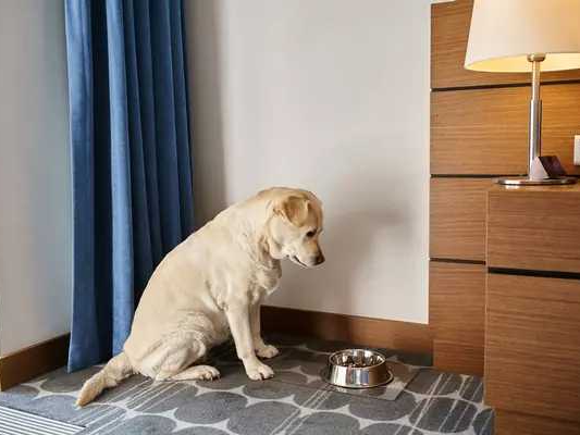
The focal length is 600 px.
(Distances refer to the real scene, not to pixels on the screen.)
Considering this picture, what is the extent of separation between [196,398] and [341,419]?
544 mm

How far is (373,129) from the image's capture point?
8.54ft

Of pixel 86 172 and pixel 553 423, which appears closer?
pixel 553 423

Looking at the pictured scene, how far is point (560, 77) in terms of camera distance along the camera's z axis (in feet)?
6.92

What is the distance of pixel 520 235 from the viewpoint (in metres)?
1.64

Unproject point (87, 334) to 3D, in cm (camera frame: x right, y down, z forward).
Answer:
(-86, 50, 252)

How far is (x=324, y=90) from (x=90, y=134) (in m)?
1.03

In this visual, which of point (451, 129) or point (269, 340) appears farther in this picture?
point (269, 340)

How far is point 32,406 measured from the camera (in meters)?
2.15

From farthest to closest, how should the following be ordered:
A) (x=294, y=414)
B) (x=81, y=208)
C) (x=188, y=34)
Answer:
(x=188, y=34) → (x=81, y=208) → (x=294, y=414)

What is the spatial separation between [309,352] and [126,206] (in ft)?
3.35

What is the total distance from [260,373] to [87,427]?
67 centimetres

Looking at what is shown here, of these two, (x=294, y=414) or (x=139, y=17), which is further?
(x=139, y=17)

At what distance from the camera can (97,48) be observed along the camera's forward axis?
2.59m

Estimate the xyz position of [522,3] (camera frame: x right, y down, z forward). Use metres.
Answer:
(0.68, -0.62, 1.75)

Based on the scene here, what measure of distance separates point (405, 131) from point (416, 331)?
0.86 m

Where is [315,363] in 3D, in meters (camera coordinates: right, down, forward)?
(0.10, 0.61, 2.51)

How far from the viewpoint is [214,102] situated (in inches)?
118

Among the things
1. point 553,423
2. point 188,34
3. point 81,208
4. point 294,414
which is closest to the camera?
point 553,423

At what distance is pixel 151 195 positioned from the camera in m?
2.76

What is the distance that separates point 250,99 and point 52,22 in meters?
0.93

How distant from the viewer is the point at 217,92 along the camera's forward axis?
9.81ft

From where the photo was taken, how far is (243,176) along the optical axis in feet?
9.69
